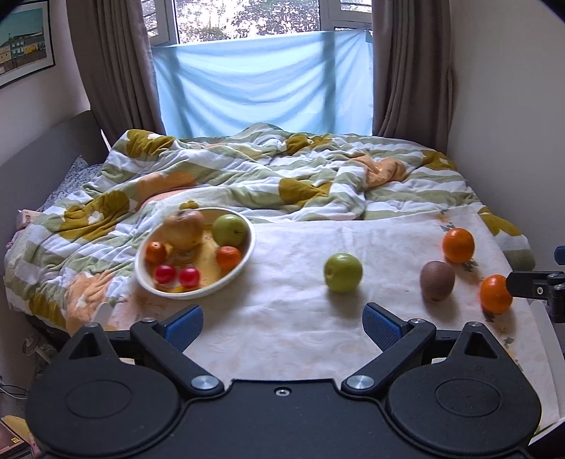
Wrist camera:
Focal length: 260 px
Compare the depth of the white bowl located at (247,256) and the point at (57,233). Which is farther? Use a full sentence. Given the white bowl located at (247,256) and the point at (57,233), the farther one from the lens is the point at (57,233).
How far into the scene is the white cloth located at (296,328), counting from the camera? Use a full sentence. Measured from the camera, the white cloth located at (296,328) is 306 mm away.
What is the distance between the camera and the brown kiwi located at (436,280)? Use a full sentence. In camera coordinates, the brown kiwi located at (436,280) has a depth of 299 mm.
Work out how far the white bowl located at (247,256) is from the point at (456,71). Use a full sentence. distance from the white bowl located at (247,256) to the point at (456,71) is roughly 1399 mm
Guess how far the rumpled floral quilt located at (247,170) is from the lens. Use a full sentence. Seen from the camera, the rumpled floral quilt located at (247,170) lies at a depth of 943 mm.
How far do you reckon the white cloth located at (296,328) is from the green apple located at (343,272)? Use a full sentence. The 3D distance between the white cloth located at (296,328) and the green apple located at (343,272) comes to 89 mm.
